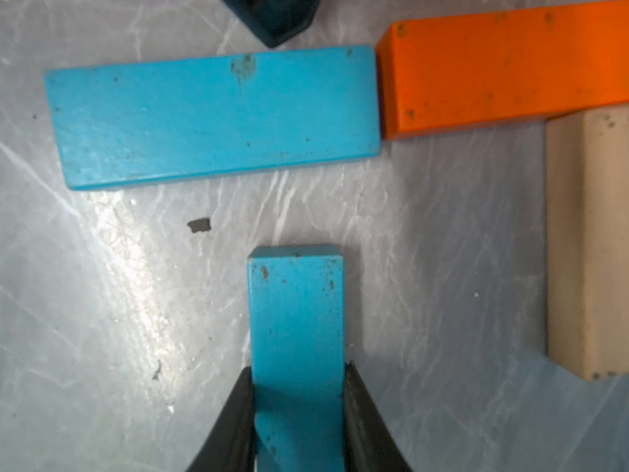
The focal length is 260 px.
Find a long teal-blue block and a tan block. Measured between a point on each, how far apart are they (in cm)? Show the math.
Long teal-blue block: pixel (214, 116), depth: about 7.4 cm
Tan block: pixel (604, 241), depth: about 8.9 cm
Offset across the image: about 13.1 cm
Depth offset = 8.9 - 7.4 = 1.5 cm
Distance = sqrt(offset across the image^2 + depth offset^2) = sqrt(13.1^2 + 1.5^2) = 13.2 cm
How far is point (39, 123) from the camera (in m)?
0.083
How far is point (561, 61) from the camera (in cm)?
8.1
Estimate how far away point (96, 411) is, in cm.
9.5
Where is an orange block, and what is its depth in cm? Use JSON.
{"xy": [520, 69], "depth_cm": 8.0}
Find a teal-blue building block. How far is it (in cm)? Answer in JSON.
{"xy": [295, 310], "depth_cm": 8.0}
